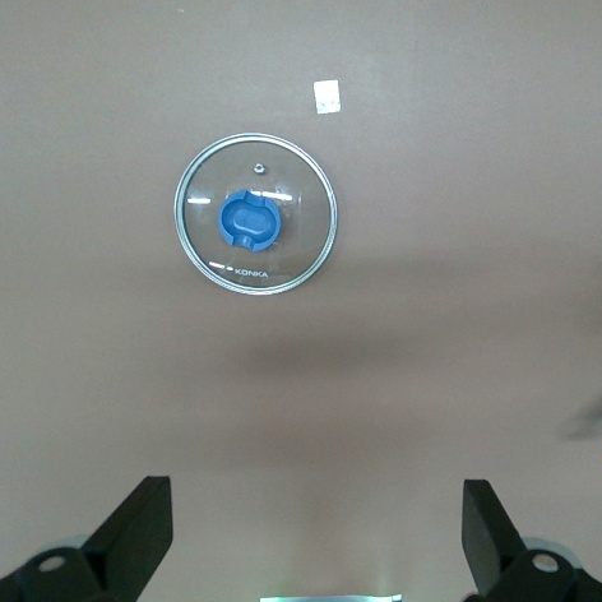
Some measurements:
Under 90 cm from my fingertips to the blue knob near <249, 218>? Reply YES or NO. YES
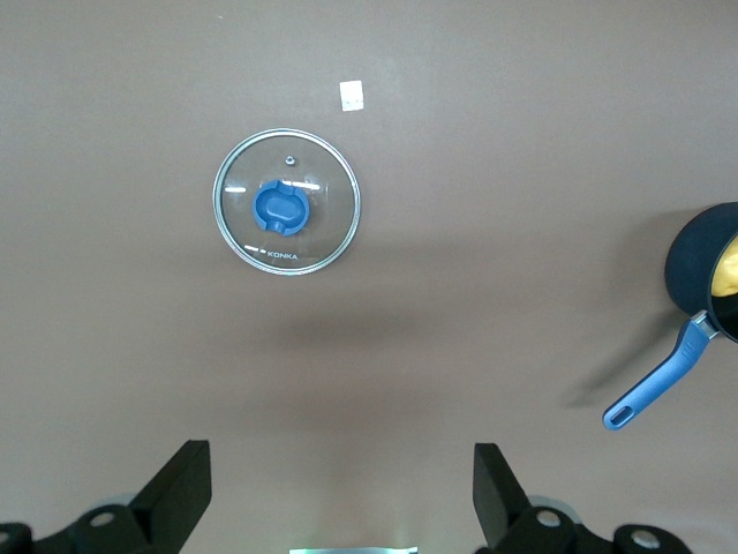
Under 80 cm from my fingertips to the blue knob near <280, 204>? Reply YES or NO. YES
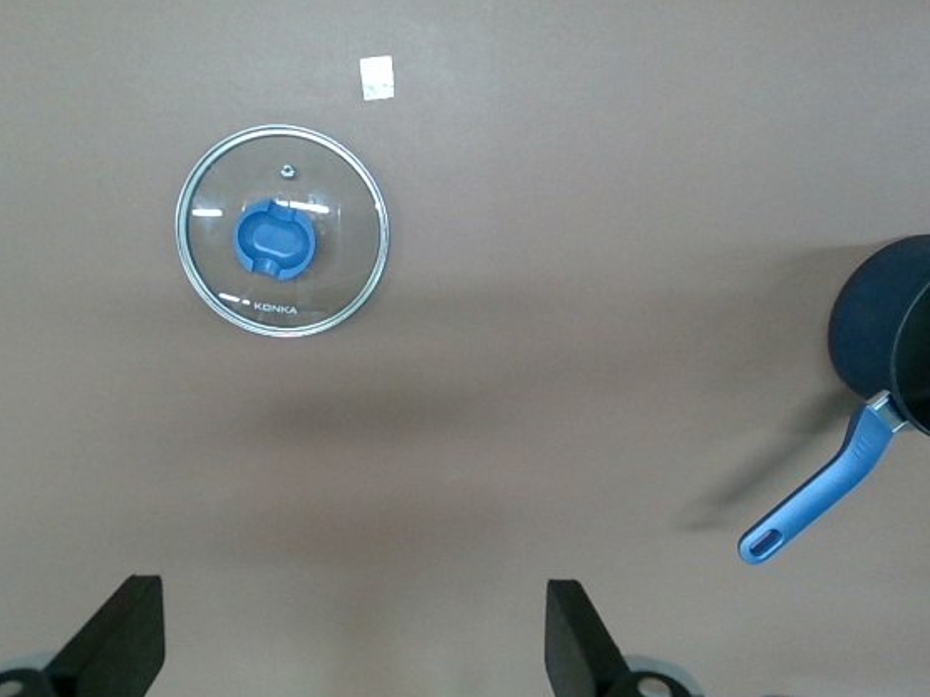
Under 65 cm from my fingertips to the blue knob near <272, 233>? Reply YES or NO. YES
